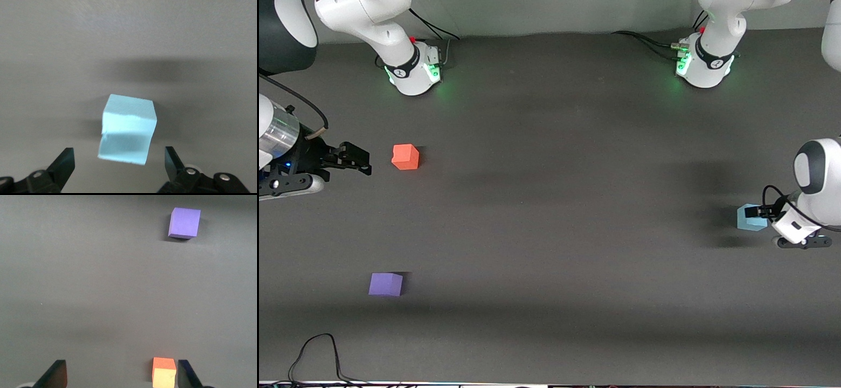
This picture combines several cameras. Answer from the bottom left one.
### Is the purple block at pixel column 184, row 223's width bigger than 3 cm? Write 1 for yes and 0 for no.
1

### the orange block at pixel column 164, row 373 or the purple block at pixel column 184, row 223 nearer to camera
Pretty sure it's the purple block.

